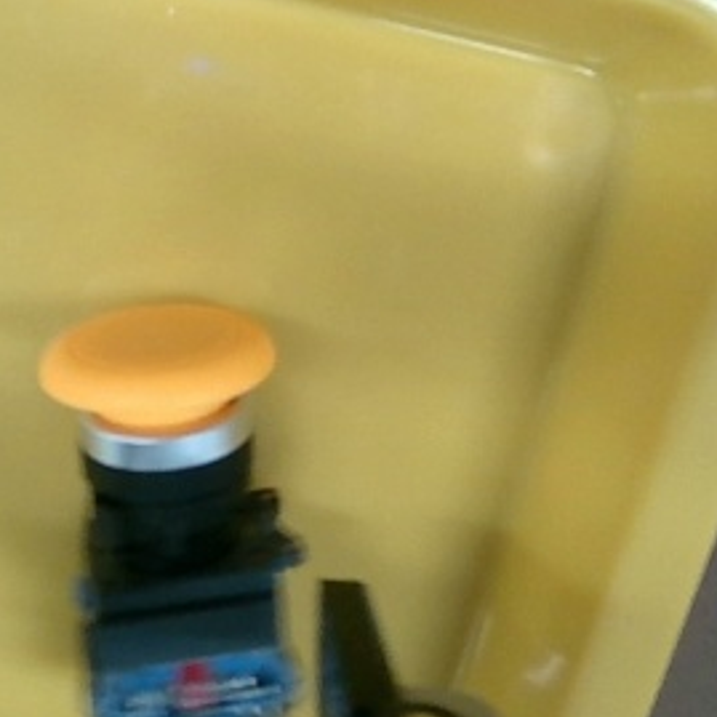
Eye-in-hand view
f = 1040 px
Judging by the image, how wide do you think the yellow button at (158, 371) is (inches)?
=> It's about 1.5 in across.
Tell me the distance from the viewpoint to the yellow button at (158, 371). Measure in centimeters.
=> Approximately 16.8 cm.
